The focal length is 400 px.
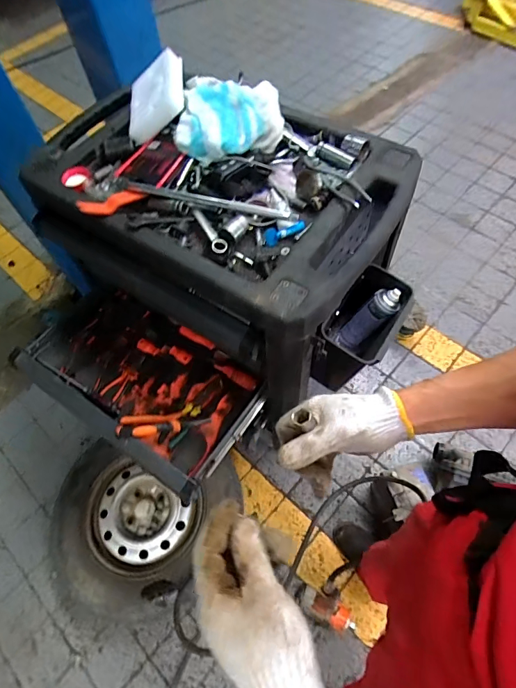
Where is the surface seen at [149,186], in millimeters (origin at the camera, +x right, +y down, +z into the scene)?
(-203, -294, 746)

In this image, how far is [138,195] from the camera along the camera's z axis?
0.749 metres

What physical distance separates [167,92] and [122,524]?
46.41 inches

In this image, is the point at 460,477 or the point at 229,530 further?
the point at 460,477

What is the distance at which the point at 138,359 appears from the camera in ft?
3.186

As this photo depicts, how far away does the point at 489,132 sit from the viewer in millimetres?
2216

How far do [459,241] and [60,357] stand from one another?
1.779 meters

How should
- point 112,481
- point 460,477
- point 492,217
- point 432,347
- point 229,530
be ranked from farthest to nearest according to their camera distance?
point 492,217 > point 432,347 > point 112,481 > point 460,477 > point 229,530

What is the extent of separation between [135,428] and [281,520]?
0.749 meters

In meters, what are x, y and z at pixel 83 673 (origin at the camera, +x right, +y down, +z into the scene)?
(-0.517, 0.973, 1.181)

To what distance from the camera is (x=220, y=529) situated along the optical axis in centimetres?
35.3

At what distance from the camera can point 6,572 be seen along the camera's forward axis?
1333 mm

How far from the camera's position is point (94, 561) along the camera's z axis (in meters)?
1.183

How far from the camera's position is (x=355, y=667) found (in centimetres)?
114.5

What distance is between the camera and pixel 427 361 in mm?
1623

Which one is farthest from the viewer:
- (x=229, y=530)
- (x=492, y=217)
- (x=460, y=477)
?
(x=492, y=217)

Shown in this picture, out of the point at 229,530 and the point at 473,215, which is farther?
the point at 473,215

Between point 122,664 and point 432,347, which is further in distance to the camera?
point 432,347

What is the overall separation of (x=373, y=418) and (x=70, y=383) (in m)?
0.752

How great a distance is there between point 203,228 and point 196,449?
0.465 meters

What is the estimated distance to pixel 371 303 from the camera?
2.993 feet

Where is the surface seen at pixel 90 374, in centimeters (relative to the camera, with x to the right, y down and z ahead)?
(-40.7, 7.5, 96.8)

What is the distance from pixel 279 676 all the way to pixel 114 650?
1230 millimetres
